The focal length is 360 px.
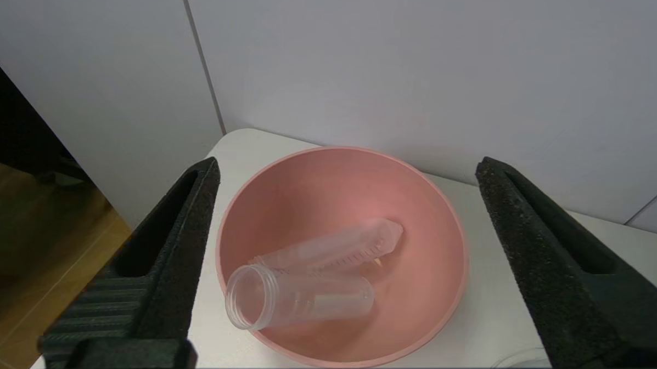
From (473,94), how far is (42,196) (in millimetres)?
1484

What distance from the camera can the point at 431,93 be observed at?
10.92 inches

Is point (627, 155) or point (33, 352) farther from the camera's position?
point (33, 352)

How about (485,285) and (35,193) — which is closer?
(485,285)

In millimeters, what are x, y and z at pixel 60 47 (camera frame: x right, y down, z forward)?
(-301, -153, 385)

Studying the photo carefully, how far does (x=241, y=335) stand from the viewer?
0.836ft

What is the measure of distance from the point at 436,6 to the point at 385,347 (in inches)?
8.31

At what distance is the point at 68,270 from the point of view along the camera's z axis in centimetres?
104.2

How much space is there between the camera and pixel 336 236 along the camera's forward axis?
0.256 meters

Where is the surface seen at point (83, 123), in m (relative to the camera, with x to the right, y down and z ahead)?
(-0.357, -0.089, 0.503)

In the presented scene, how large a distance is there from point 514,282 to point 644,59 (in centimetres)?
16.9

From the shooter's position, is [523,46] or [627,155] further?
[627,155]

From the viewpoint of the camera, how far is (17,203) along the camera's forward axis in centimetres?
121.3

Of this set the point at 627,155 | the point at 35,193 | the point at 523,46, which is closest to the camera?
the point at 523,46

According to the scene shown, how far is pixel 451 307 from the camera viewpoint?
18.4 centimetres

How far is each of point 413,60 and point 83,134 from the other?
1.691ft

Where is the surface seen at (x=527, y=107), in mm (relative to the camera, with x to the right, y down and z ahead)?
(146, -56, 260)

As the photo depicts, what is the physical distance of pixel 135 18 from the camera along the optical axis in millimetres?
316

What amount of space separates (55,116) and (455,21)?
1.874 ft

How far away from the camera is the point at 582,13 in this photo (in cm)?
20.4

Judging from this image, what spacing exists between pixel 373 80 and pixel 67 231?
124.8 centimetres

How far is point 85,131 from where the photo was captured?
0.523m

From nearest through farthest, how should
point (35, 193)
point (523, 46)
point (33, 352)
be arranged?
point (523, 46) < point (33, 352) < point (35, 193)
